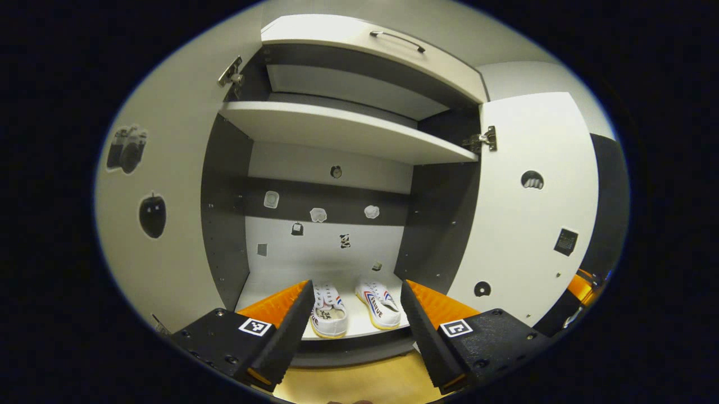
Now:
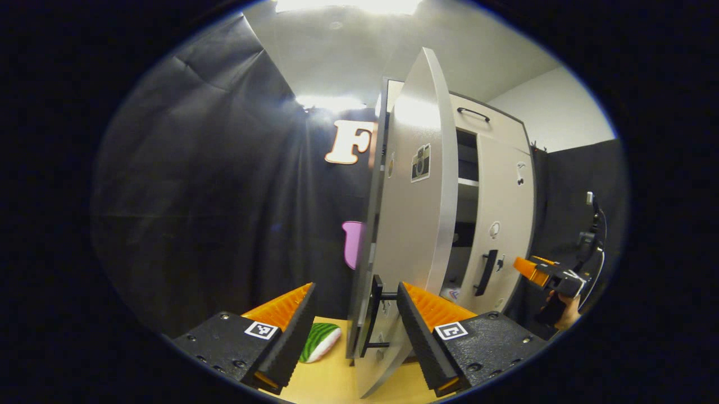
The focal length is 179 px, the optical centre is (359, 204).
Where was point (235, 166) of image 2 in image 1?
out of view
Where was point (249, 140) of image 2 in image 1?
out of view
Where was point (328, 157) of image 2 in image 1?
hidden
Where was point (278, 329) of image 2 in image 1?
on the gripper
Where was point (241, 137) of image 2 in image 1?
out of view
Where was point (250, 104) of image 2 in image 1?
out of view
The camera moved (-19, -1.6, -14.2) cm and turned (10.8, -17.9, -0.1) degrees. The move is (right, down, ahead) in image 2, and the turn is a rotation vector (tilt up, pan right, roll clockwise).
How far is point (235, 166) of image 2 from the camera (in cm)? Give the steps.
Same point in image 1: out of view, so can't triangulate
Depth ≈ 44.3 cm
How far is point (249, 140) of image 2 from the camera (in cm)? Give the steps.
Same point in image 1: out of view, so can't triangulate
Depth ≈ 48.2 cm
